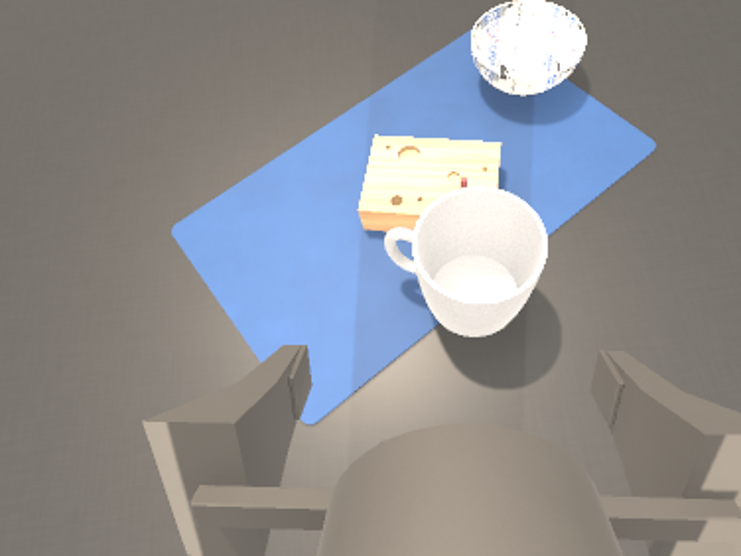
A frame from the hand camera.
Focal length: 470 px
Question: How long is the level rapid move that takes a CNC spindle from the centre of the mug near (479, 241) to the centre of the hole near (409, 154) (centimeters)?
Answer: 14.7

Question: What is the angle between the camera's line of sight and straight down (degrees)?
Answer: 28

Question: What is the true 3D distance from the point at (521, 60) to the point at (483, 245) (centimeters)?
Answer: 25.5

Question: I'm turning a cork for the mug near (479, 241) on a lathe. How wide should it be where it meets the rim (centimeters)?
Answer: 9.2

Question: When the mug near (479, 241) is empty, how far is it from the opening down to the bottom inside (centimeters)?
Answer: 9.1

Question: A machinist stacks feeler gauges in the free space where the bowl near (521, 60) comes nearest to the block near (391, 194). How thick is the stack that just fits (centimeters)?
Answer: 6.7

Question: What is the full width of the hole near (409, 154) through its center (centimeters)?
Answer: 2.2

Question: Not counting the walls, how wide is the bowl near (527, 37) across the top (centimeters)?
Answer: 11.3

